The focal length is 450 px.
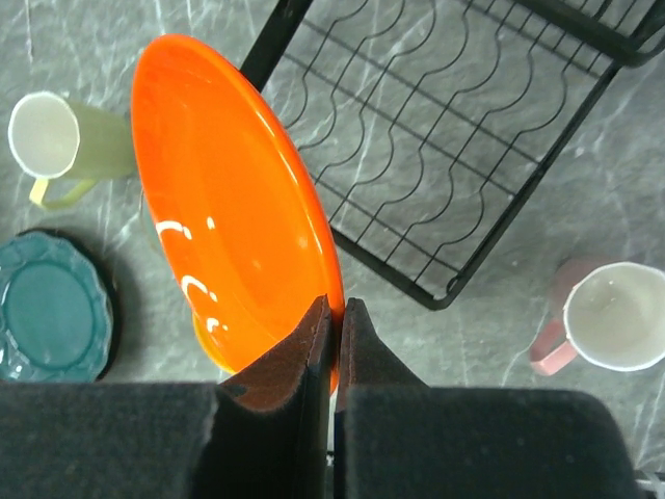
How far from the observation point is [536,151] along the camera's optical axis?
407mm

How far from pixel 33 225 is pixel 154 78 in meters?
0.53

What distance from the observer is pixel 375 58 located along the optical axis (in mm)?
442

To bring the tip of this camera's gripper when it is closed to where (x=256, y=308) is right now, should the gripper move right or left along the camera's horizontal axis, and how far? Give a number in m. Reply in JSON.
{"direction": "left", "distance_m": 0.038}

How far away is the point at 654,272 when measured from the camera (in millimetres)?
310

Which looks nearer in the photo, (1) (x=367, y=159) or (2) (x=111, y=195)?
(1) (x=367, y=159)

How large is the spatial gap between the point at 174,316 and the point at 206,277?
14.17 inches

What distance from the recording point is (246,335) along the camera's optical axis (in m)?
0.22

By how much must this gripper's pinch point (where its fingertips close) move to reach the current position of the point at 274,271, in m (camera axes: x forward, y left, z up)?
(0.046, 0.027, 0.008)

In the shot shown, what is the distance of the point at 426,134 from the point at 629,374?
1.011 feet

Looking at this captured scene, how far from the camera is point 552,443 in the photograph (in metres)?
0.03

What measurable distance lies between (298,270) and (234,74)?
0.08 m

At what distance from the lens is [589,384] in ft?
1.43

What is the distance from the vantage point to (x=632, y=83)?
398 millimetres

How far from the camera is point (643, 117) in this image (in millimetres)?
399

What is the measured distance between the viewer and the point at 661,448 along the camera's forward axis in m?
0.42

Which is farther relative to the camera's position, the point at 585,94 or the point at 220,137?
the point at 585,94

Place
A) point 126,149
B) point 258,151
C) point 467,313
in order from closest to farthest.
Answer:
point 258,151, point 467,313, point 126,149

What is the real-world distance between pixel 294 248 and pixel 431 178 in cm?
29.1

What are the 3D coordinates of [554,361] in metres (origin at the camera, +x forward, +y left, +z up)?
(0.348, -0.176, -0.089)

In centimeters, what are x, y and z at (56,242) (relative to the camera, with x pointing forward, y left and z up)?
(54.1, 32.1, 0.8)

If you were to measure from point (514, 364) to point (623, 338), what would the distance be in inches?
5.01

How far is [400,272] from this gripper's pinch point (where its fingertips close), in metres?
0.31

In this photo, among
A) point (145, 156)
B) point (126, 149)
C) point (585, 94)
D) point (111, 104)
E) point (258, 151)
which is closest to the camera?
point (258, 151)

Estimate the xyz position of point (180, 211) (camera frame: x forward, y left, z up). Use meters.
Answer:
(0.227, 0.075, 0.019)

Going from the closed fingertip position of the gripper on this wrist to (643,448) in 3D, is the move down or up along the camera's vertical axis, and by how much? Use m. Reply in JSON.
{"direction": "down", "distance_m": 0.179}

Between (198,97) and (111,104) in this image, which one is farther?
(111,104)
